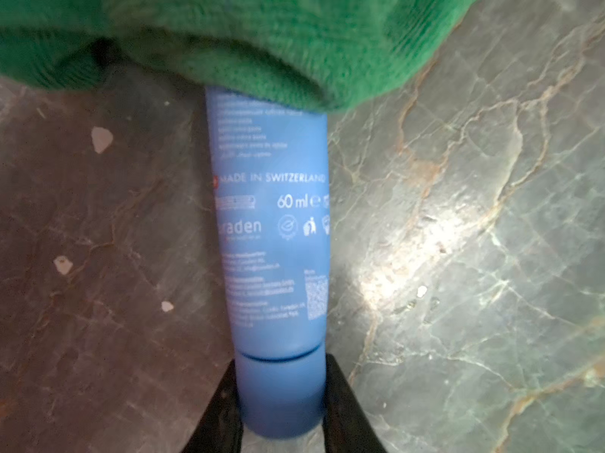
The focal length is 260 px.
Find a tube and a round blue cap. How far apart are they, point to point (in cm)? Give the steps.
Tube: pixel (268, 140), depth ≈ 6.9 cm
Round blue cap: pixel (281, 387), depth ≈ 6.9 cm
Offset in the image plane ≈ 6.3 cm
Depth offset = 6.9 - 6.9 = 0.0 cm
Straight-line distance = sqrt(offset in the image plane^2 + depth offset^2) = sqrt(6.3^2 + 0.0^2) = 6.3 cm
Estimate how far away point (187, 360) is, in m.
0.101
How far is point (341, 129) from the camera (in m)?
0.089
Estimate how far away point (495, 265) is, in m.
0.091
